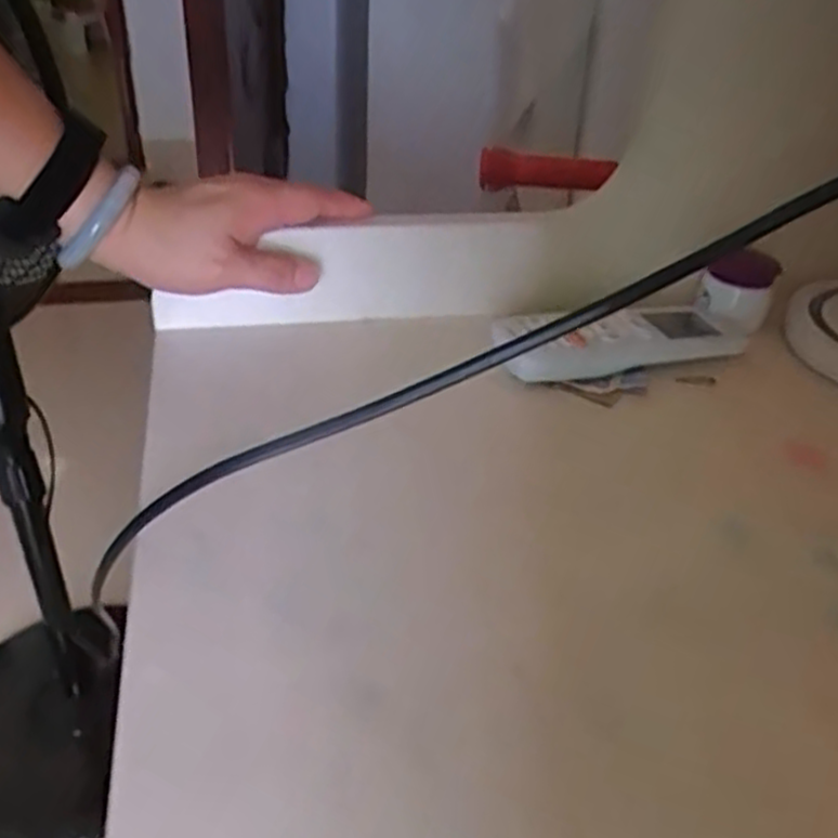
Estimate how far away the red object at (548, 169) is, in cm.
69.5
